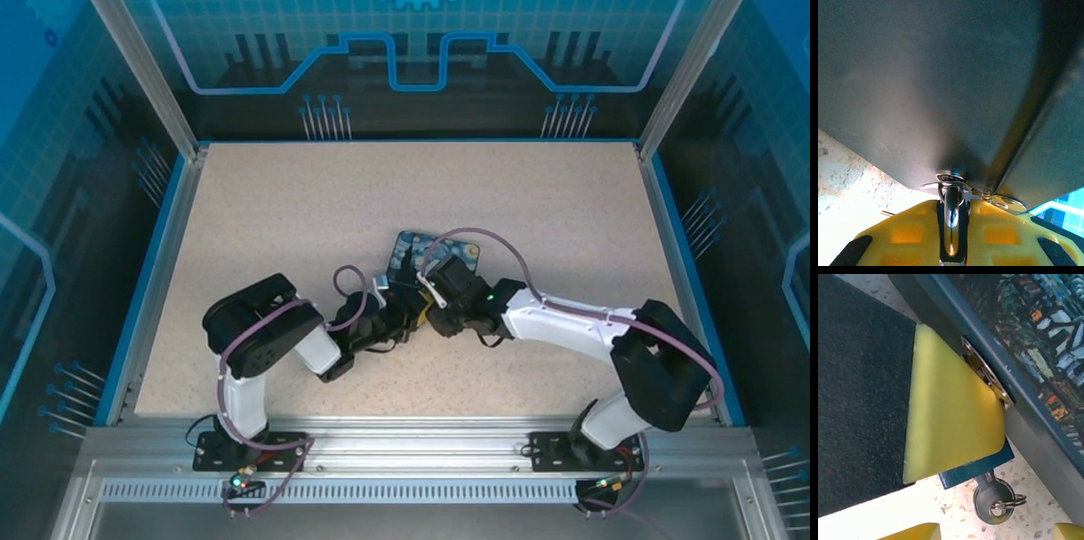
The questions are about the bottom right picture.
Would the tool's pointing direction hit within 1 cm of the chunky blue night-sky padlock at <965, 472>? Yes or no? No
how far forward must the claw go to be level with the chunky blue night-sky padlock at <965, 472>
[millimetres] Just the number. 7
